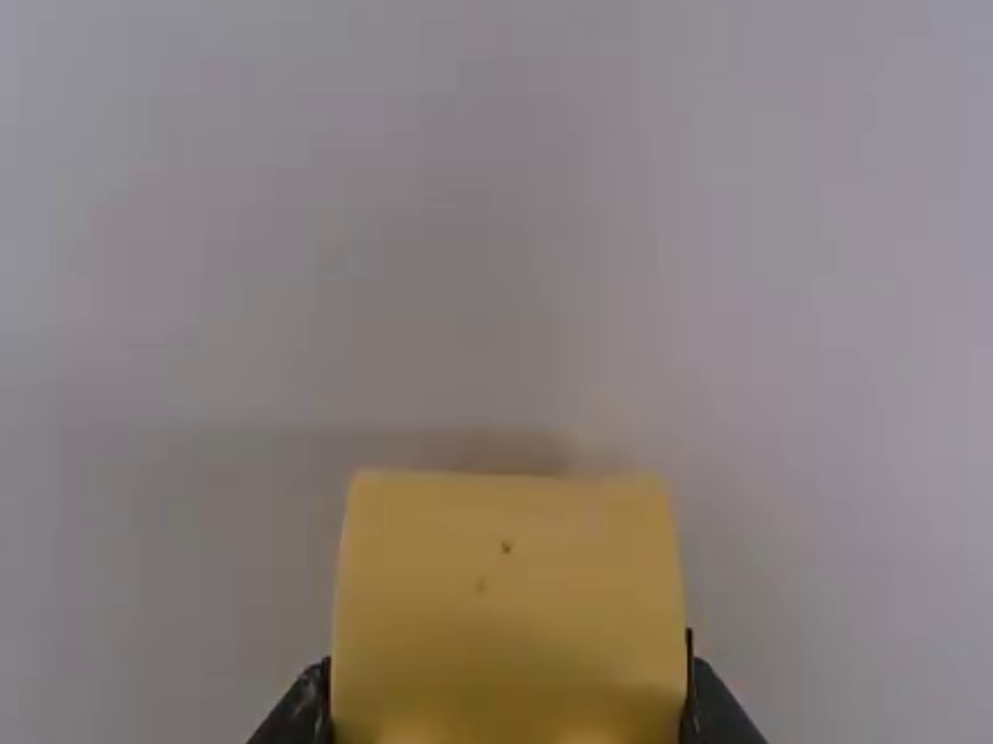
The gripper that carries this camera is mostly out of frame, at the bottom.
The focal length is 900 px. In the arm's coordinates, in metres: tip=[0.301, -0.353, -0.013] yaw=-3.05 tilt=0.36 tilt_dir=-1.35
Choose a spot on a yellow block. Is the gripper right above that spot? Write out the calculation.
Yellow block: at (507, 624)
Spot straight below the gripper: (480, 717)
Offset right in the image ≈ 0.003 m
Offset up in the image ≈ 0.015 m
Image right, in the arm's axes = (cos(yaw), sin(yaw)) = (cos(-3.05), sin(-3.05)) = (-0.996, -0.091)
Image up, in the arm's axes = (-sin(yaw), cos(yaw)) = (0.091, -0.996)
Move = offset right × image right + offset up × image up = 0.003 × (-0.996, -0.091) + 0.015 × (0.091, -0.996) = (-0.002, -0.015) m
New position = tip + move = (0.301, -0.353) + (-0.002, -0.015) = (0.299, -0.368) m
Distance to move = √((-0.002)² + (-0.015)²) = 0.015 m
Lined up (within 0.02 m)? 0.015 < 0.02, so yes
